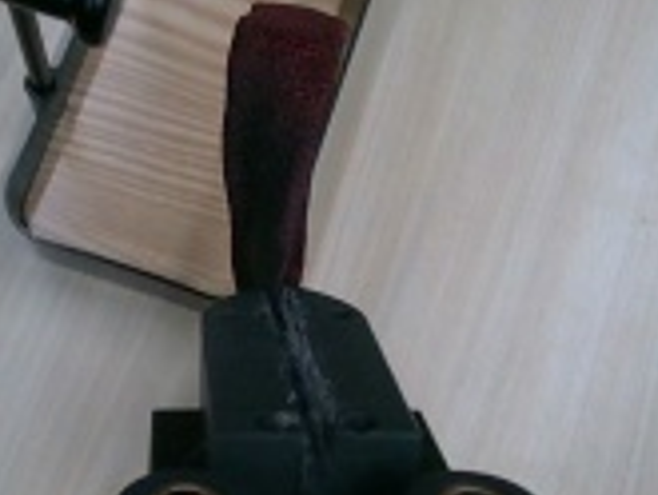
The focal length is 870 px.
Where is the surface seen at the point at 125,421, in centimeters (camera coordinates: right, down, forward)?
(-7.3, 6.2, 30.0)

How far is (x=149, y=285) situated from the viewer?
11.71 inches

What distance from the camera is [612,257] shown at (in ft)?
1.132

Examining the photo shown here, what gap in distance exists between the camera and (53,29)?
0.337m

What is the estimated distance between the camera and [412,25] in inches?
14.26

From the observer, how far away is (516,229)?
34.3 centimetres

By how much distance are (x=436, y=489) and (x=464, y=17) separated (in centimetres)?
31.2

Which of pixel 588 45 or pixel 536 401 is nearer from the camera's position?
pixel 536 401

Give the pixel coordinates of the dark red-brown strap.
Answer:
[277, 129]

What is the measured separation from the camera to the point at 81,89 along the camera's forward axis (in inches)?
12.70

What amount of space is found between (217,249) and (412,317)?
0.250ft

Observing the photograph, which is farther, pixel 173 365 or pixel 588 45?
pixel 588 45

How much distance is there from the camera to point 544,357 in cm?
33.0

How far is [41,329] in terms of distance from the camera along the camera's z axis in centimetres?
30.4

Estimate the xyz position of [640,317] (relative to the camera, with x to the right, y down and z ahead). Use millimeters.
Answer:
(113, 27, 340)

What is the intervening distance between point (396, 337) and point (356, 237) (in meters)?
0.040

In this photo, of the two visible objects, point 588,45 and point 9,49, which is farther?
point 588,45
